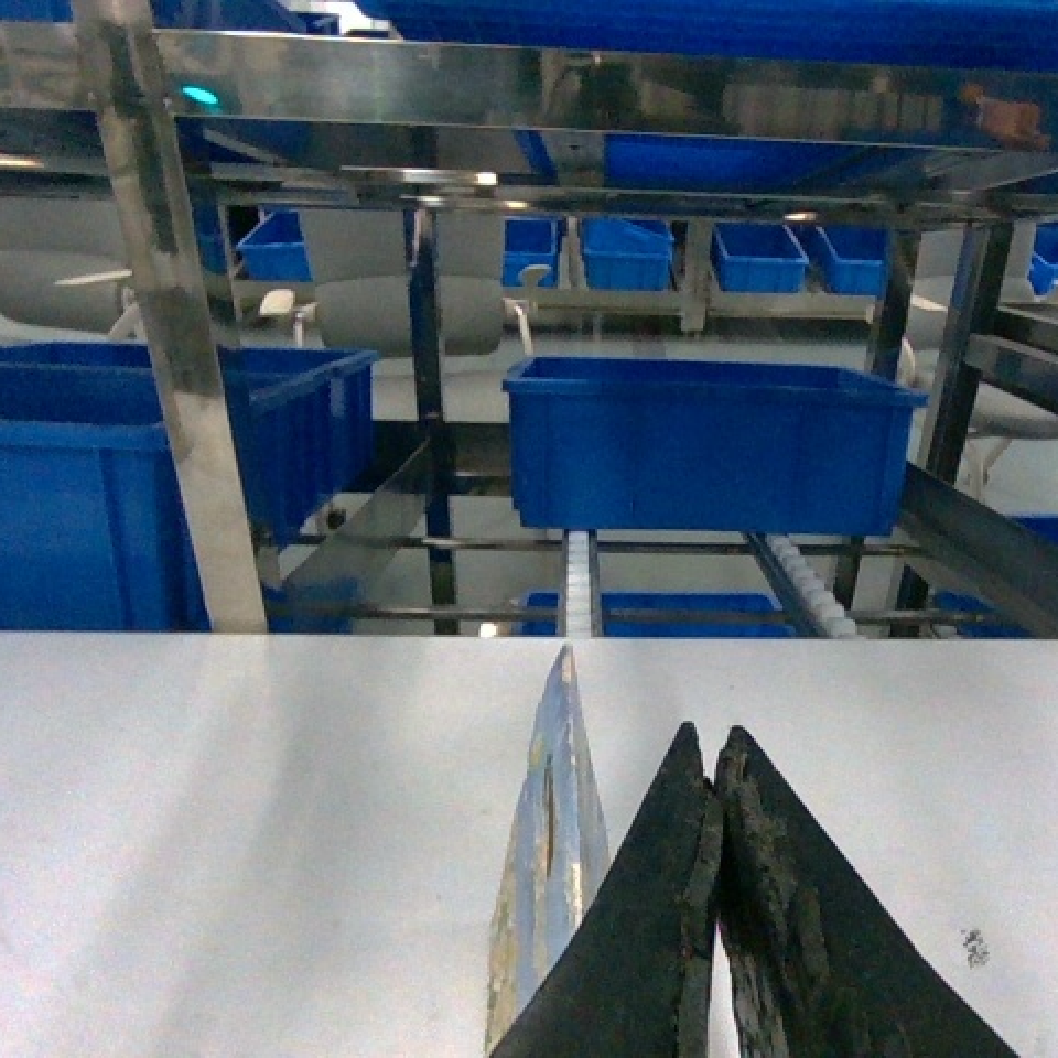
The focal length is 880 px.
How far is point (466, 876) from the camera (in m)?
0.414
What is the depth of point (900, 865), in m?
0.432
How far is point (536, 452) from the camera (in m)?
0.964
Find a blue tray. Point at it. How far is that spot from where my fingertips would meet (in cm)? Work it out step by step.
Where the fingertips would meet: at (713, 747), depth ≈ 10.1 cm
Blue tray: at (622, 441), depth ≈ 96.1 cm
Ahead = object depth - fingertip depth = 96.1 - 10.1 = 86.0 cm
Right of the fingertips ≈ -2.3 cm
Down from the fingertips ≈ -13.8 cm
Distance = √(ahead² + right² + down²) = √(86.0² + (-2.3)² + (-13.8)²) = 87.1 cm
